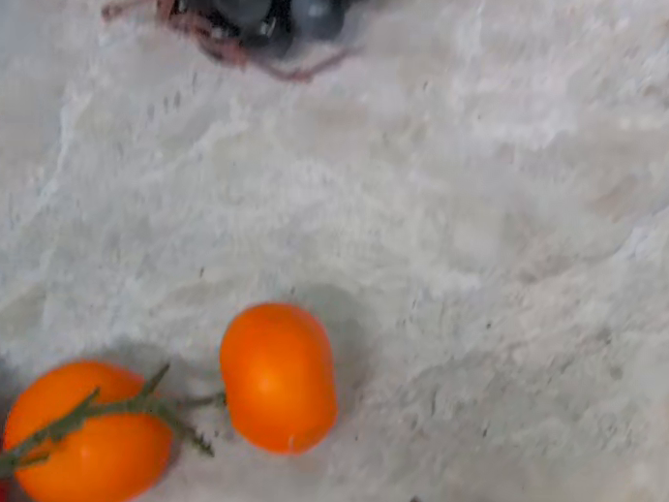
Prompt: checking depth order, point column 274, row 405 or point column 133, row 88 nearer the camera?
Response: Point column 274, row 405

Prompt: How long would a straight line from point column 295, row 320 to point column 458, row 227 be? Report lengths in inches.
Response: 2.9 inches

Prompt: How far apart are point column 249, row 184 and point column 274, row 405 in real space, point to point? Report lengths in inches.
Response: 3.8 inches

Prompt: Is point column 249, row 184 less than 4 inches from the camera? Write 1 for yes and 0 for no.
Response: 0

